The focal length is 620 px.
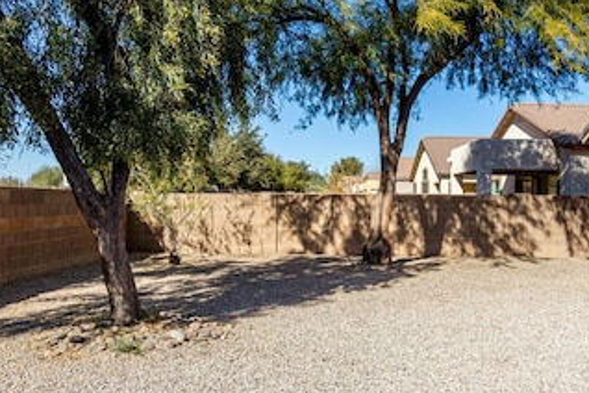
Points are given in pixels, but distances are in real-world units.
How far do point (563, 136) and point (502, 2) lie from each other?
12653 millimetres

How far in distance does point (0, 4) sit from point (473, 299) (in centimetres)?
789

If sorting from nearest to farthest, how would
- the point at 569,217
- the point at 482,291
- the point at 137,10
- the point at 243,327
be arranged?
the point at 137,10
the point at 243,327
the point at 482,291
the point at 569,217

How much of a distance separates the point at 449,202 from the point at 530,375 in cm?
1248

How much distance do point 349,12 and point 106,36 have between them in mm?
5676

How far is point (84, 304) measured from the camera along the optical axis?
9814mm

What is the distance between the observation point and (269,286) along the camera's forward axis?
1205cm

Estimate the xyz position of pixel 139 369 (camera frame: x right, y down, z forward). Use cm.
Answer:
(-148, 168, 615)

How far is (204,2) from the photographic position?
6.72 metres

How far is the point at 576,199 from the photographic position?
1767cm

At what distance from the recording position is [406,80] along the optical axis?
554 inches

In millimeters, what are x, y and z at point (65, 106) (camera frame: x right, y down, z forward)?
(-2435, -960, 6944)

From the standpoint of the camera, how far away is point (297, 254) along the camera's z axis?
18221 millimetres

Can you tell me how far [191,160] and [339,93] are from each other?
7998 mm

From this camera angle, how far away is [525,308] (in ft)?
30.3

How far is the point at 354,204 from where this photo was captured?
18.2m

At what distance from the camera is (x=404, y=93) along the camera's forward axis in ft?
47.6

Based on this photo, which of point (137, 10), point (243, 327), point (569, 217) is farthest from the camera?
point (569, 217)

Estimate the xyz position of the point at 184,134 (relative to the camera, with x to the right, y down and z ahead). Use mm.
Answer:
(-1175, -668, 6890)

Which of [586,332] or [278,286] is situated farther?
[278,286]

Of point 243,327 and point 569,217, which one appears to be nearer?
point 243,327

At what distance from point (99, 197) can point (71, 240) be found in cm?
848

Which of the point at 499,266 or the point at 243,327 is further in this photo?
the point at 499,266
